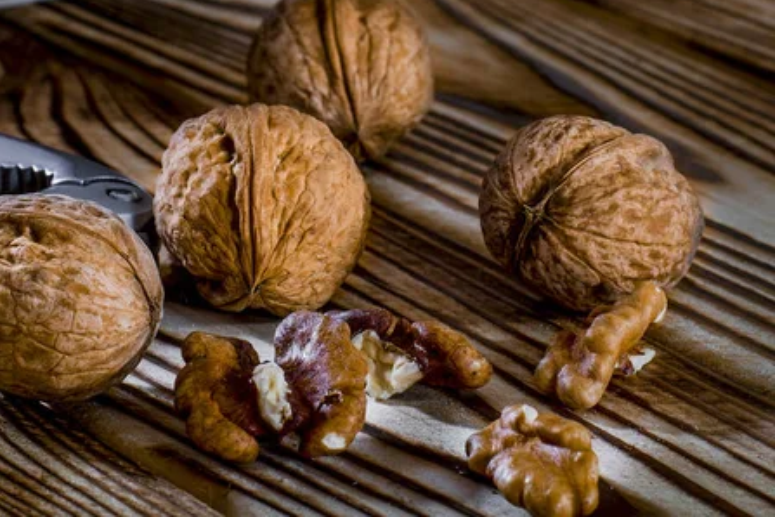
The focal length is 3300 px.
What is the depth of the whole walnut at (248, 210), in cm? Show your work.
Edges: (152, 210), (370, 210)
Real span ≈ 3.6 cm
Apparent span = 370 - 152 = 218 px
Distance = focal length * real span / apparent span = 3300 * 3.6 / 218 = 54.5 cm
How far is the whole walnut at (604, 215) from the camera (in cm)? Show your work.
Edges: (479, 215), (703, 215)
Real span ≈ 3.7 cm
Apparent span = 703 - 479 = 224 px
Distance = focal length * real span / apparent span = 3300 * 3.7 / 224 = 54.5 cm
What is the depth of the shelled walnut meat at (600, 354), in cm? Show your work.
Edges: (548, 395), (662, 287)
Real span ≈ 2.5 cm
Apparent span = sqrt((662 - 548)^2 + (395 - 287)^2) = 157 px
Distance = focal length * real span / apparent span = 3300 * 2.5 / 157 = 52.5 cm
